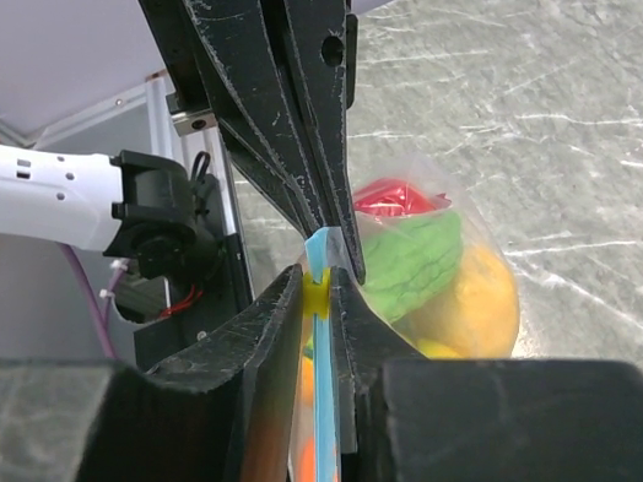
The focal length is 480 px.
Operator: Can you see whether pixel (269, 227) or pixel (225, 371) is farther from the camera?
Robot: pixel (269, 227)
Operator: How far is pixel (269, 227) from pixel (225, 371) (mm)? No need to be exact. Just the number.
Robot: 439
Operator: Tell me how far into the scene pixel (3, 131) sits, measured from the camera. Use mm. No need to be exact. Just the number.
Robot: 645
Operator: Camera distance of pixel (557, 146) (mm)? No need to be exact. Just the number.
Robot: 450
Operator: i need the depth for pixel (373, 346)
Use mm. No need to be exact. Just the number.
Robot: 85
